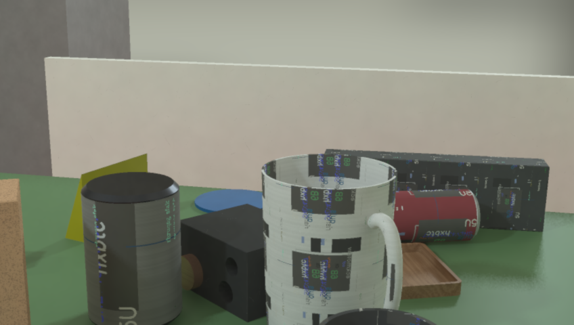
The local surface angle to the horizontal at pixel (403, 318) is 89 deg.
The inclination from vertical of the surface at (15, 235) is 0 deg.
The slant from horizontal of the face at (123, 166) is 90 deg.
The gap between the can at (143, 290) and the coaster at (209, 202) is 0.221 metres.
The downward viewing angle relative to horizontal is 14 deg.
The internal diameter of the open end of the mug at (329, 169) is 0.094 metres.
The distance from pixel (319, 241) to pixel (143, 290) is 0.148 metres.
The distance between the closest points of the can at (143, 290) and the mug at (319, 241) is 0.069 metres.
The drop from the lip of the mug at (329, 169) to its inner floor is 0.128 metres.
